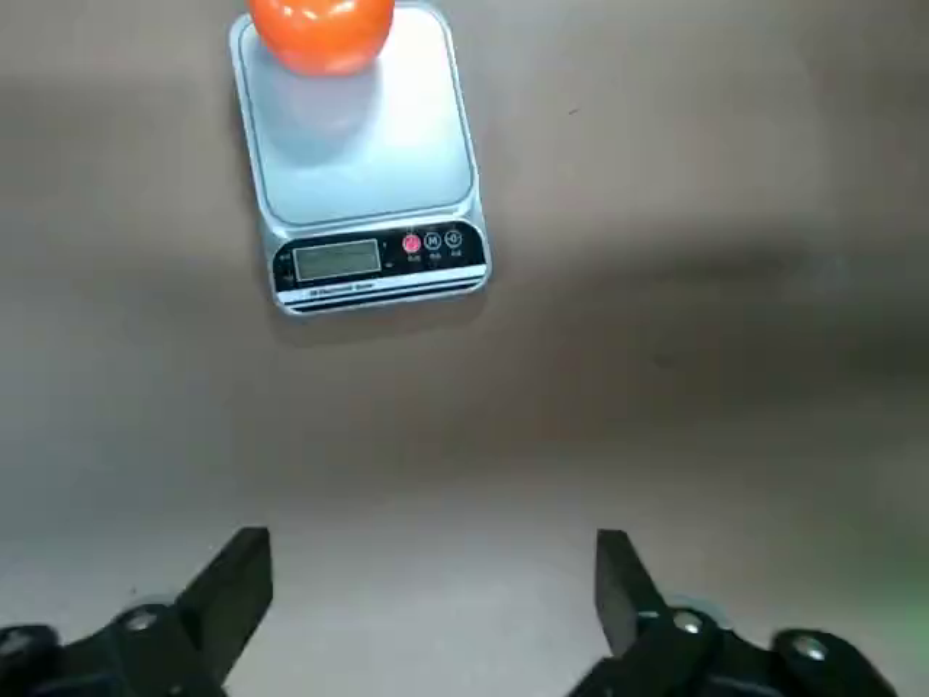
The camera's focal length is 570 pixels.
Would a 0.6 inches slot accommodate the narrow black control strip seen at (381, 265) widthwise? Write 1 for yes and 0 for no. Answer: 0
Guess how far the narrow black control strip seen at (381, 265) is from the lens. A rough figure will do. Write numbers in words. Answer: Fifteen inches
